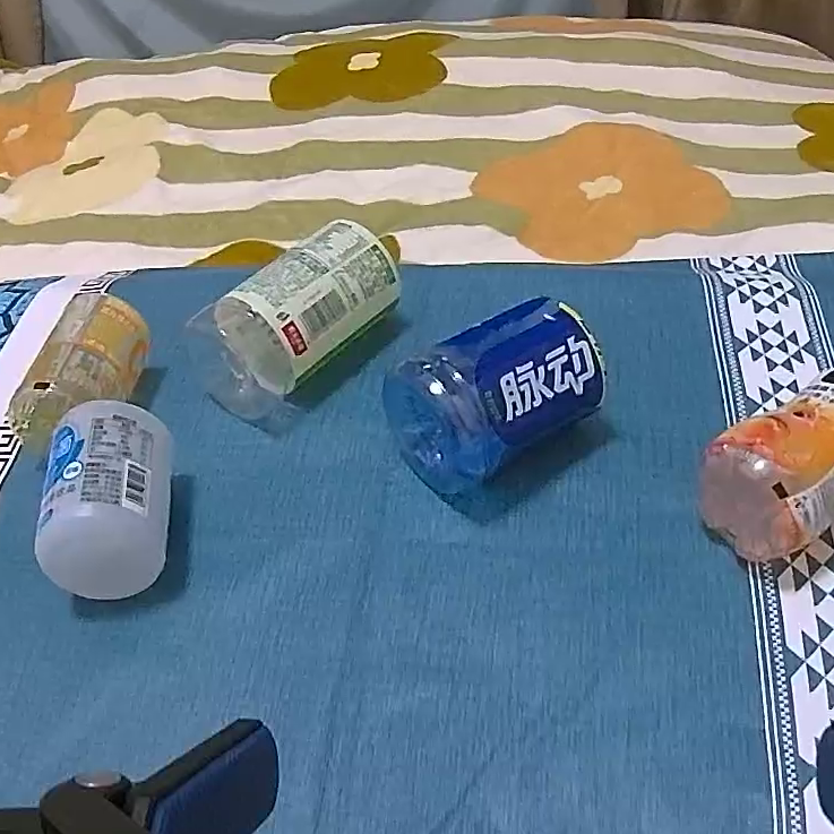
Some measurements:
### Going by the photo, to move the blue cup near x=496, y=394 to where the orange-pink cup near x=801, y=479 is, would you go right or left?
right

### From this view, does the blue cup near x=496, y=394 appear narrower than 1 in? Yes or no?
no

